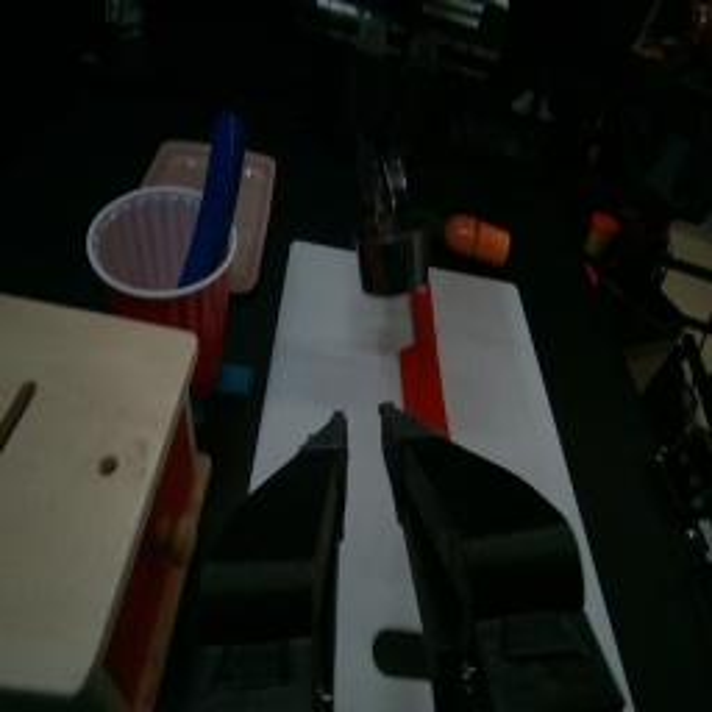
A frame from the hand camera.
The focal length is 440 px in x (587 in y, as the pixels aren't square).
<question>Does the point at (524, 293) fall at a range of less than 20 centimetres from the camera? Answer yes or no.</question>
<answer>No.</answer>
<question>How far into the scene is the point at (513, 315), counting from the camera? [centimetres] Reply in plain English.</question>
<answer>Relative to the camera, the point at (513, 315) sits at a depth of 53.3 centimetres.</answer>
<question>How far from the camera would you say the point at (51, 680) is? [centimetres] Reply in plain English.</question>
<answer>In this image, the depth of the point at (51, 680) is roughly 16.7 centimetres.</answer>
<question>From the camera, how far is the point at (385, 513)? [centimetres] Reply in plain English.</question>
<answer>In this image, the depth of the point at (385, 513) is roughly 36.1 centimetres.</answer>
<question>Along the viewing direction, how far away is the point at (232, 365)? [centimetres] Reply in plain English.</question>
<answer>The point at (232, 365) sits 42.2 centimetres from the camera.</answer>
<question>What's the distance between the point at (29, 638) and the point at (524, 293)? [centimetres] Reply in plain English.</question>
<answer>A string stretched from the point at (29, 638) to the point at (524, 293) would measure 54.4 centimetres.</answer>
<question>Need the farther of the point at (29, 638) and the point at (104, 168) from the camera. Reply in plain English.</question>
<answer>Between the point at (29, 638) and the point at (104, 168), the greater distance from the camera belongs to the point at (104, 168).</answer>
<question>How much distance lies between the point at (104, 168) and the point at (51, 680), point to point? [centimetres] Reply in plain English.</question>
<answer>Going straight from the point at (104, 168) to the point at (51, 680) covers 54.3 centimetres.</answer>
